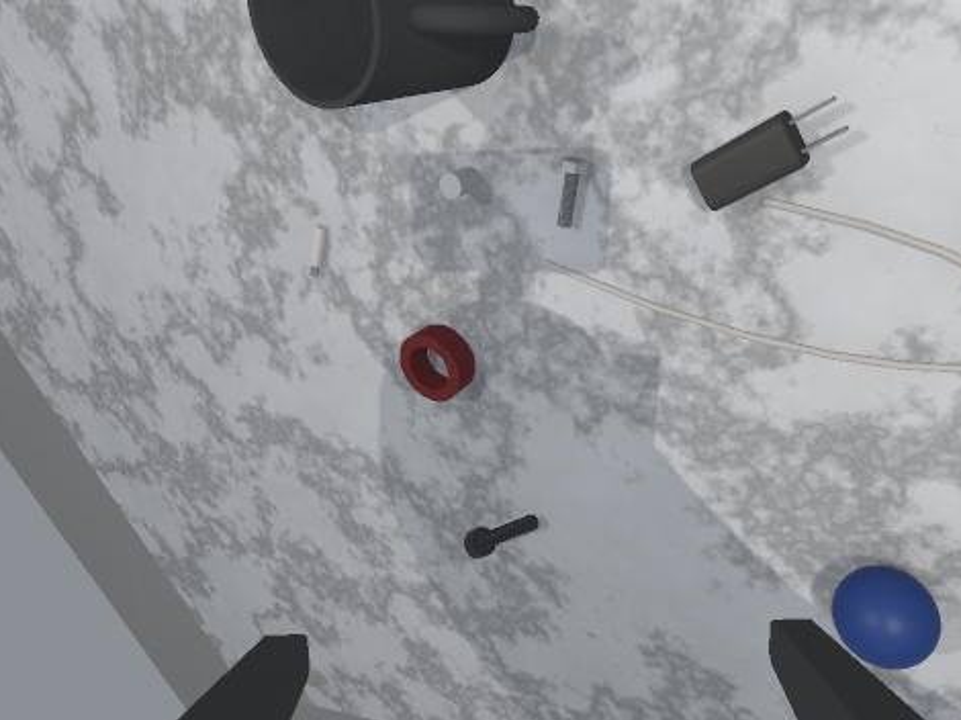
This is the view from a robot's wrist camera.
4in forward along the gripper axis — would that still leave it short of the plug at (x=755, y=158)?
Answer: Yes
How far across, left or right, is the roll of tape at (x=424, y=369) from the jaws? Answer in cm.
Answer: Approximately 7.7cm left.
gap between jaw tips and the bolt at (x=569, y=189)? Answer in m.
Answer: Something like 0.267m.
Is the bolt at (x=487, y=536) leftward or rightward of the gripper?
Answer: My answer: left.
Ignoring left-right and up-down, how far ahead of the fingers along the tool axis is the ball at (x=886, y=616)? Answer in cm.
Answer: It's 18.8cm.
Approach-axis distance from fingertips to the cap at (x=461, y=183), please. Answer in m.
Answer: Approximately 0.272m.
